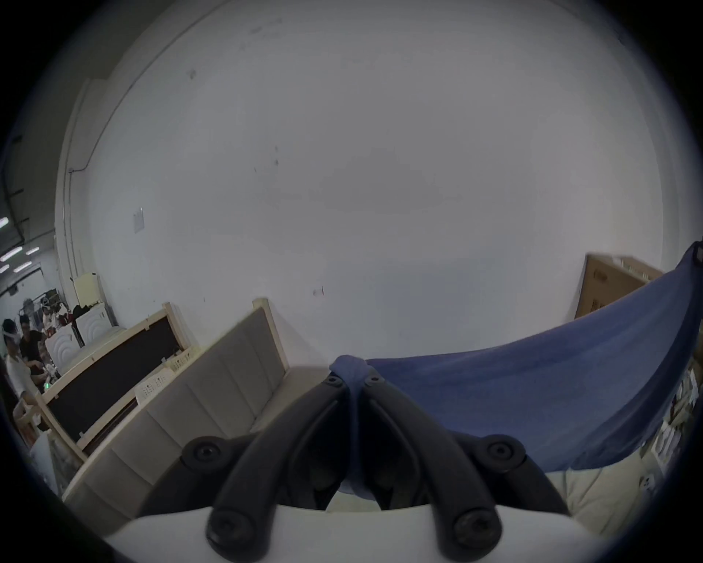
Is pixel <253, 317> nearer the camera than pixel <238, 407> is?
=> no
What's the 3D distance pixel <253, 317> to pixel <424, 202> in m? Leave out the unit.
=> 0.79
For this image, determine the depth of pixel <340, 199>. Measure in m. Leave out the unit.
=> 0.71
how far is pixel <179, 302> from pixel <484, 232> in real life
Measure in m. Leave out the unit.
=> 1.71
